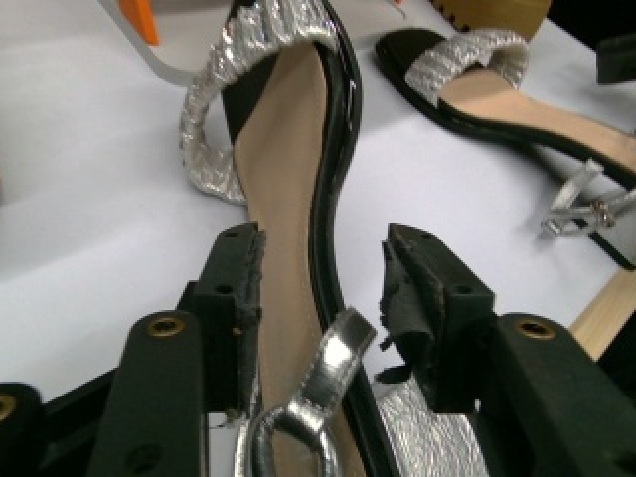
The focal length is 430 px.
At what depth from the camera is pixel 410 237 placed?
0.334 ft

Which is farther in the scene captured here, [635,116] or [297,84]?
[635,116]

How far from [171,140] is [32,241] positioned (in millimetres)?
90

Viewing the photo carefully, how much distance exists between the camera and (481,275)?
244 millimetres

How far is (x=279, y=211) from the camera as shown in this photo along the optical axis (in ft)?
0.60

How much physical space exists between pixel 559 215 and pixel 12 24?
0.35 m

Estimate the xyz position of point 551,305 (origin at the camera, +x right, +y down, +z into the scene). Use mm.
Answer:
(129, 37, 247)

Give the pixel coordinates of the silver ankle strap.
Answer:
[324, 370]

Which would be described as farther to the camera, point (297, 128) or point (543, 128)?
point (543, 128)

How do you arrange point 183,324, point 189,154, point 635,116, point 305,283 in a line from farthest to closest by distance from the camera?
point 635,116 → point 189,154 → point 305,283 → point 183,324

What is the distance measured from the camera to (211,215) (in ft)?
0.69

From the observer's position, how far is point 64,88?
0.751ft

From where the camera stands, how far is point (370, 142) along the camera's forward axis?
0.28 meters

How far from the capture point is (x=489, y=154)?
31.8 cm

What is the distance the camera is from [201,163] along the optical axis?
8.25 inches

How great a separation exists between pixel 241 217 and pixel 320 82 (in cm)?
8.2

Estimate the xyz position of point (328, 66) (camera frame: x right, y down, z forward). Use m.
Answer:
(0.004, -0.065, 0.163)

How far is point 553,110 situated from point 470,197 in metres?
0.10
